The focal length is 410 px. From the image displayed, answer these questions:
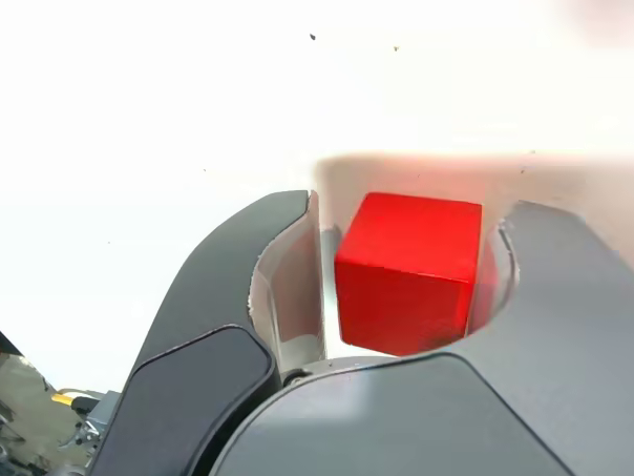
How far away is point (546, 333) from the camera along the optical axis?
63 mm

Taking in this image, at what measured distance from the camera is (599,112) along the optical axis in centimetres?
10.7

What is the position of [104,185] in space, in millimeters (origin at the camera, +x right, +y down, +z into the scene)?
(-104, -26, 198)

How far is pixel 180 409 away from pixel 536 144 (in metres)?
0.113

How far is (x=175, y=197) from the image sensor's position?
183mm

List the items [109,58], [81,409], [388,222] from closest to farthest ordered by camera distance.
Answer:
1. [388,222]
2. [109,58]
3. [81,409]

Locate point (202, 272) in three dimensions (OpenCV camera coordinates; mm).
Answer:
(-25, 7, 87)

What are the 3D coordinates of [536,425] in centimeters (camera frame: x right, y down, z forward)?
(2.8, 2.4, 5.3)

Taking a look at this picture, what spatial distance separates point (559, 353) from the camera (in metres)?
0.060

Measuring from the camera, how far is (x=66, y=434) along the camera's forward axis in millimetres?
3521

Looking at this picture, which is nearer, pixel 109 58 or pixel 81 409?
pixel 109 58

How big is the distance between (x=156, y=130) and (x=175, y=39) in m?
0.040

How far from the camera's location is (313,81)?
12.8cm

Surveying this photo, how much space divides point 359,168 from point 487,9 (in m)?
0.059

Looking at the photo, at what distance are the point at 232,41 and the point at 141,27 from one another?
0.035m

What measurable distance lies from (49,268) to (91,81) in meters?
0.166

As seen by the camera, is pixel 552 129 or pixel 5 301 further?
pixel 5 301

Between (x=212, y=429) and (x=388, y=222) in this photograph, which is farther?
(x=388, y=222)

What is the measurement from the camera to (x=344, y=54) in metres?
0.120

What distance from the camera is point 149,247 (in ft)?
0.711

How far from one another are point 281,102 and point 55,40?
0.095m

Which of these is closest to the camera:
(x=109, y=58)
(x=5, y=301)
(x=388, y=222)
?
(x=388, y=222)

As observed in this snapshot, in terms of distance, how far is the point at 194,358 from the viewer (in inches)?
2.77
